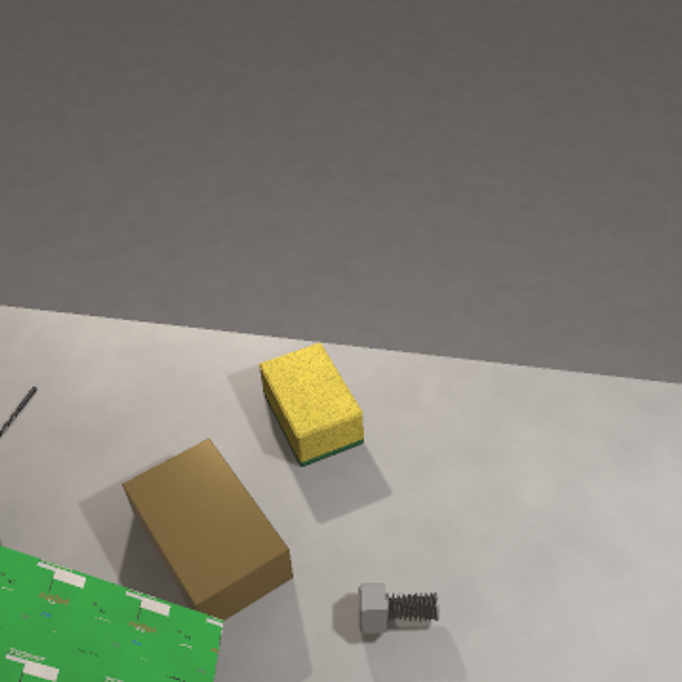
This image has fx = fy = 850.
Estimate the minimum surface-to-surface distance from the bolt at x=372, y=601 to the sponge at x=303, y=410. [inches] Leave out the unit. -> 4.7
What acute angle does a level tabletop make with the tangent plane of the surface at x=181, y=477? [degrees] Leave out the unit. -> 0
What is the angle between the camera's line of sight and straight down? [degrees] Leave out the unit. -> 44
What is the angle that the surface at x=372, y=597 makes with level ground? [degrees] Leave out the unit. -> 1
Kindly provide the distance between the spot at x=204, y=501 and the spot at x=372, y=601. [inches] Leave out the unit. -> 5.6
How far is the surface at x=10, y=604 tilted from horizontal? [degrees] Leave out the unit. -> 35
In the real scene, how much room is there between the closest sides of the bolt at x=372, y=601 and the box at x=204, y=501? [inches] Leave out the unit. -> 2.0
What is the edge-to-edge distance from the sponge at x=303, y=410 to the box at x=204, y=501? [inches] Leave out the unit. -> 2.2
